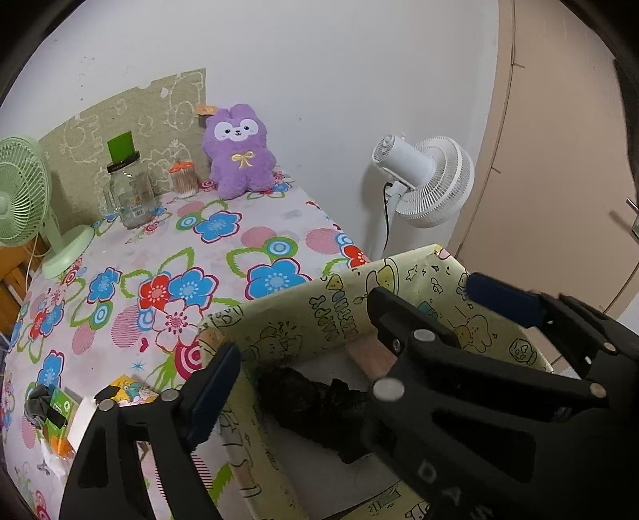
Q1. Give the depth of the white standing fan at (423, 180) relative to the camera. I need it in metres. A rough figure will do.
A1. 0.58 metres

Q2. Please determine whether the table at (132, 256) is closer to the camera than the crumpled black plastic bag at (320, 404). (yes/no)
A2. no

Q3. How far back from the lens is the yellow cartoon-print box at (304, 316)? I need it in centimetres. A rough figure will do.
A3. 16 centimetres

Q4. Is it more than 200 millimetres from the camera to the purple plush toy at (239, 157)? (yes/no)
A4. yes

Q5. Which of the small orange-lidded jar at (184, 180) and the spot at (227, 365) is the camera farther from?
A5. the small orange-lidded jar at (184, 180)

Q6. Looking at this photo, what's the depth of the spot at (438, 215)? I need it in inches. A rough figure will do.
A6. 22 inches

